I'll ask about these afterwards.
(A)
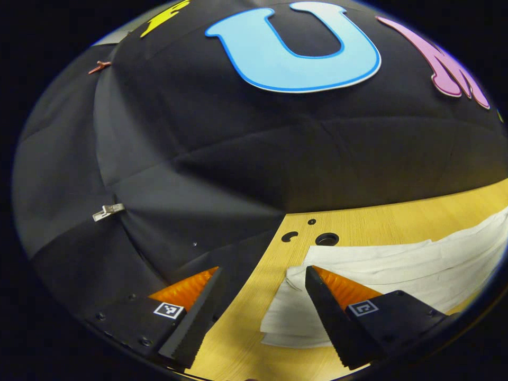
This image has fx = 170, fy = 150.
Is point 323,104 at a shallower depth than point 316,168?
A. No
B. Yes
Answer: B.
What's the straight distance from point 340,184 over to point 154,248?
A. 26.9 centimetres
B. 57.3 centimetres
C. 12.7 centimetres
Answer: B.
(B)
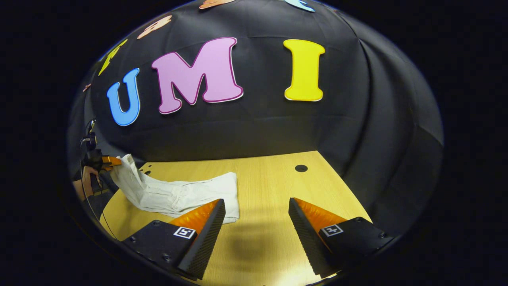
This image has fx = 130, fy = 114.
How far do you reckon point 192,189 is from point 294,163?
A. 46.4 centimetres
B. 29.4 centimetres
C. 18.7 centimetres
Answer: A.
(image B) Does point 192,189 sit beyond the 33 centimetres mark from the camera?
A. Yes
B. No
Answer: A.
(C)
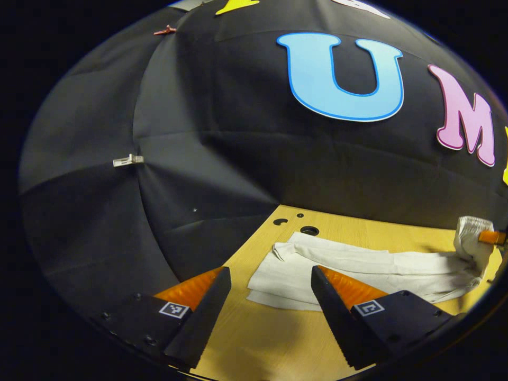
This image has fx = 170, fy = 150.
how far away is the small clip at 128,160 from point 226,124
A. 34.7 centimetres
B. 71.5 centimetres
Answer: A.
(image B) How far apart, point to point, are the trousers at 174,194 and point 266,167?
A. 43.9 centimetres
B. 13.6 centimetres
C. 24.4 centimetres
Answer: A.
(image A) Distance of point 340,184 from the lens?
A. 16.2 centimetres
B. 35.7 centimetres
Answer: B.
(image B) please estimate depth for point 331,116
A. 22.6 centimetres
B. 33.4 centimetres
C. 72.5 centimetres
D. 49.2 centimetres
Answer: D.
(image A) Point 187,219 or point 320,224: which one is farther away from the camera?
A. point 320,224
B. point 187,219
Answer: B.
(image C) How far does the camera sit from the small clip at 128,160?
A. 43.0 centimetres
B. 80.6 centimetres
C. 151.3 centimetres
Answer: A.
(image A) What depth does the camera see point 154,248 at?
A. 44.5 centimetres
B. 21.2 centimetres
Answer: A.
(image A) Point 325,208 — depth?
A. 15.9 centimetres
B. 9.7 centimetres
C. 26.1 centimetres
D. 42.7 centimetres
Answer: D.
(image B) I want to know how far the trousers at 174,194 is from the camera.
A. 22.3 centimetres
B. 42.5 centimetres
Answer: B.
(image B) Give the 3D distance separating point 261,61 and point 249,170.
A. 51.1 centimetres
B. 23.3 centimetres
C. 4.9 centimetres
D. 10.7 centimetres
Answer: A.
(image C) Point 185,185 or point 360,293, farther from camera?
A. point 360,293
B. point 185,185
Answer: B.
